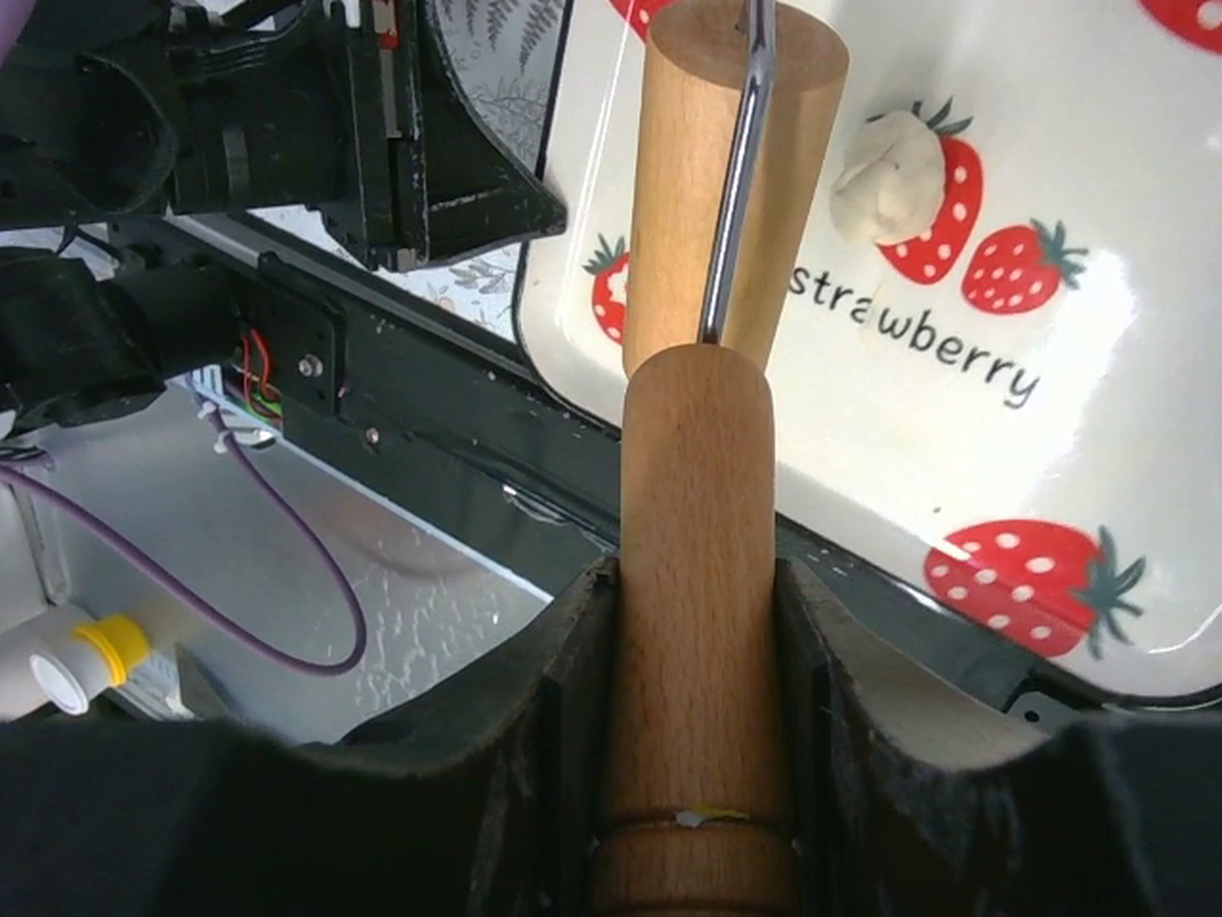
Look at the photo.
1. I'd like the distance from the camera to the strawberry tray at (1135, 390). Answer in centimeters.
30.6 centimeters
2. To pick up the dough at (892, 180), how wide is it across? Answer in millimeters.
39 millimeters
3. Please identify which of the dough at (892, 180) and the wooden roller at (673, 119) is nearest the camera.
the wooden roller
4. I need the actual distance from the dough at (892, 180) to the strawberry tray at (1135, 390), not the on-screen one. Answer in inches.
4.7 inches
